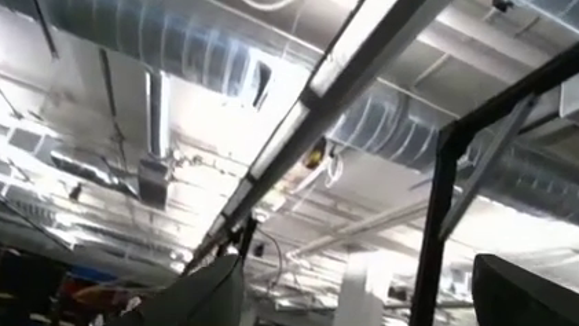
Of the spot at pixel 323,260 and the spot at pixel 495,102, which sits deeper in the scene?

The spot at pixel 323,260.

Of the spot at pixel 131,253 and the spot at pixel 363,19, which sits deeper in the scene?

The spot at pixel 131,253.

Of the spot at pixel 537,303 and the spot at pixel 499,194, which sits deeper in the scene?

The spot at pixel 499,194.

